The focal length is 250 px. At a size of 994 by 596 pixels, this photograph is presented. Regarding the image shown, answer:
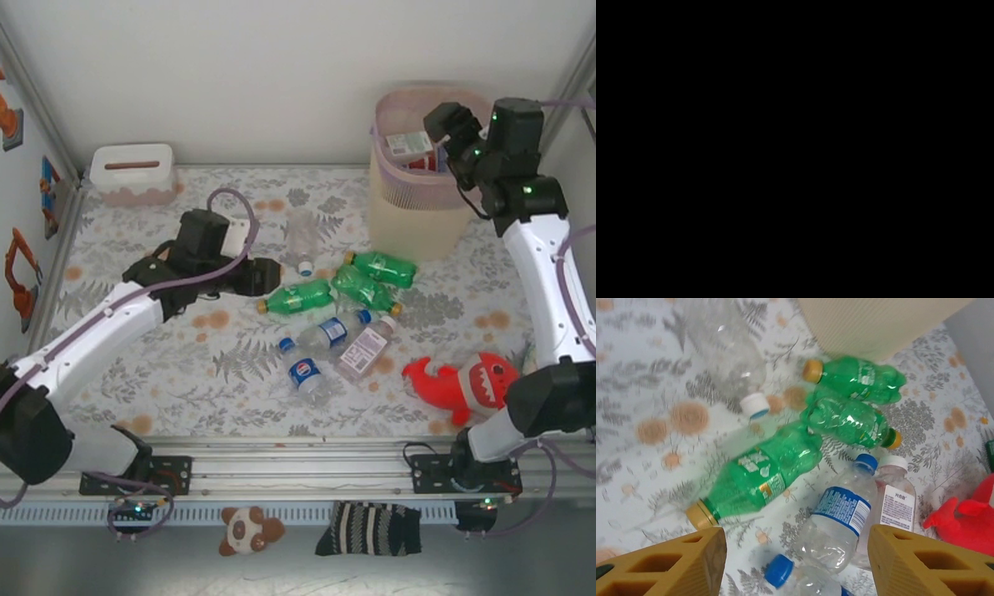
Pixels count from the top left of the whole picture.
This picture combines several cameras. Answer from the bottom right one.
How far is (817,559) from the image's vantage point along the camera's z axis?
0.828ft

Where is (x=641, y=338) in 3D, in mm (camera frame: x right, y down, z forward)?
(-178, -129, 287)

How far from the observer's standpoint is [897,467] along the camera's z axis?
1.129ft

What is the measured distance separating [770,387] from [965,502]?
35.4cm

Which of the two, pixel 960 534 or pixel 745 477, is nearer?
pixel 745 477

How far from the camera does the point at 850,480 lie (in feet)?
0.97

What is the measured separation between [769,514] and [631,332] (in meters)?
0.27

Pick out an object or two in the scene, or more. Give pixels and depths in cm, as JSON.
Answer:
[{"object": "blue-labelled bottle", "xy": [842, 512], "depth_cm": 27.1}, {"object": "green bottle", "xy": [765, 472], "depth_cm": 23.9}]

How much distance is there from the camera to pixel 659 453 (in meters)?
0.26

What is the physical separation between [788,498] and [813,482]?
4.3cm

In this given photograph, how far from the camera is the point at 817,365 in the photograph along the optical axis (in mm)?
325

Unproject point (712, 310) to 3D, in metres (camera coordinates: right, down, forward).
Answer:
(-0.097, -0.166, 0.293)

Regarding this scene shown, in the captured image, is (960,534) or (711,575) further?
(960,534)

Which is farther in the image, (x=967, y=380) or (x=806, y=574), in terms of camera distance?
(x=967, y=380)

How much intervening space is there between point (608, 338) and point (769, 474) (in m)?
0.24

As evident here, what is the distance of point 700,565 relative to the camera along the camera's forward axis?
0.237ft

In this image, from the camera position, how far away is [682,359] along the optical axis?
30.0cm

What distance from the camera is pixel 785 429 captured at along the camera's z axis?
27.6 cm
